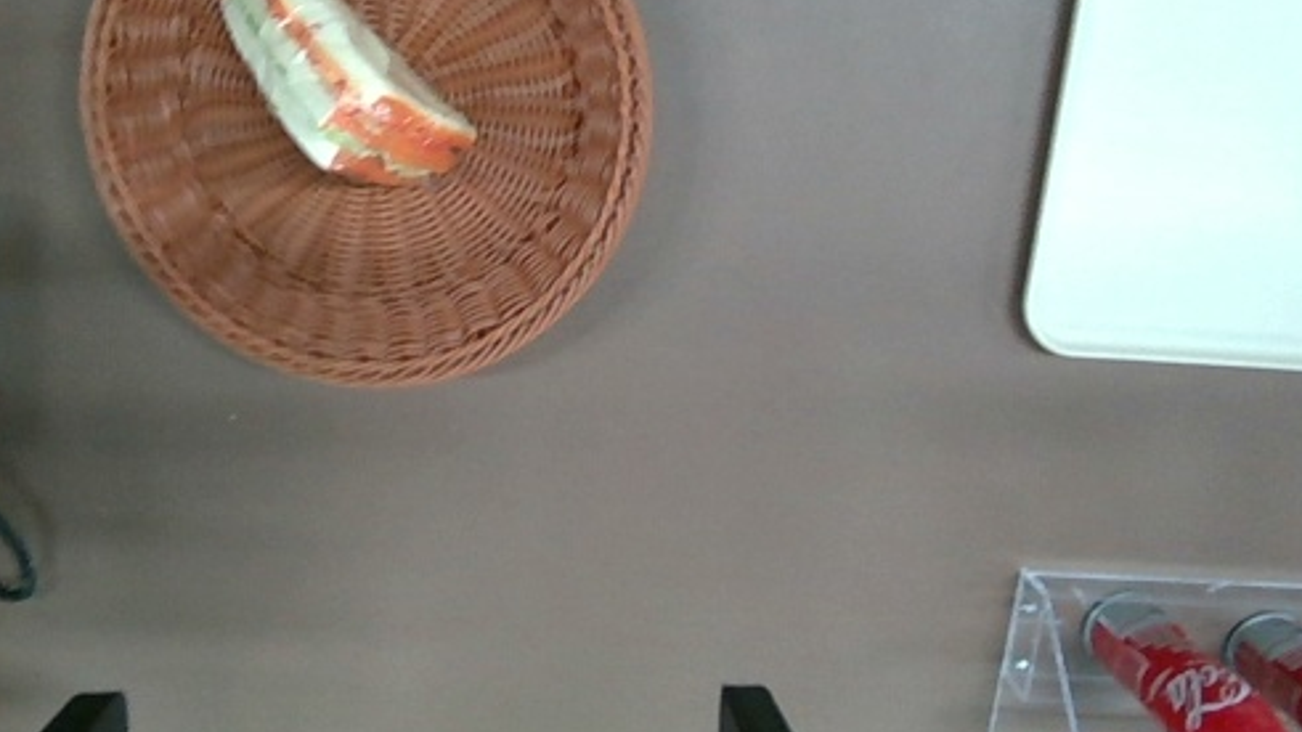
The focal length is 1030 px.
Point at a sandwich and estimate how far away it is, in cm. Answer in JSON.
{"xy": [343, 72], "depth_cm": 46.6}
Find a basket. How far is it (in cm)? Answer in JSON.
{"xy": [539, 242], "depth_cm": 57.8}
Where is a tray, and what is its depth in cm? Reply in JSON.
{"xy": [1197, 123], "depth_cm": 58.8}
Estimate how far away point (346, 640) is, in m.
0.659
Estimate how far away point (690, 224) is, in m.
0.599
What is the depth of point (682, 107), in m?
0.584
